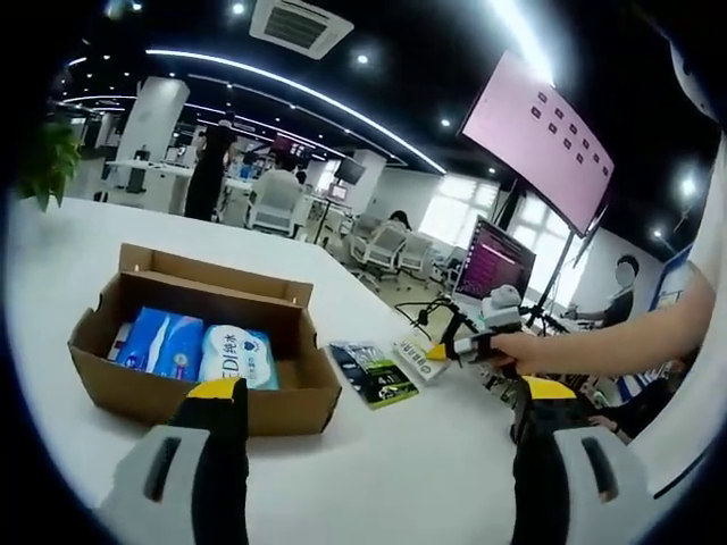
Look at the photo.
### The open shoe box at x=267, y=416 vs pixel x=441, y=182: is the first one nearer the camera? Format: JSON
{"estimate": true}

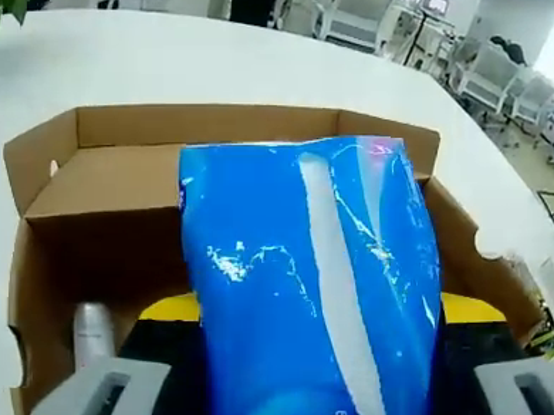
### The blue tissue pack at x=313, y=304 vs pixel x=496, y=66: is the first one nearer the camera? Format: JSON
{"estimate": true}

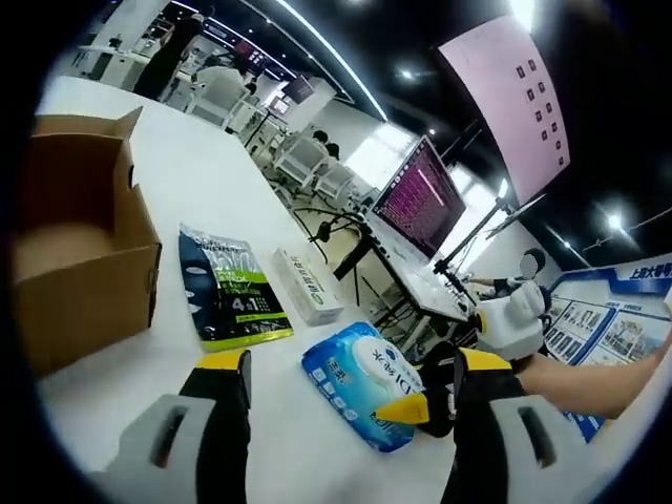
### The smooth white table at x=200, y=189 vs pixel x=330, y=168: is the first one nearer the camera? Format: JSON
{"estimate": true}

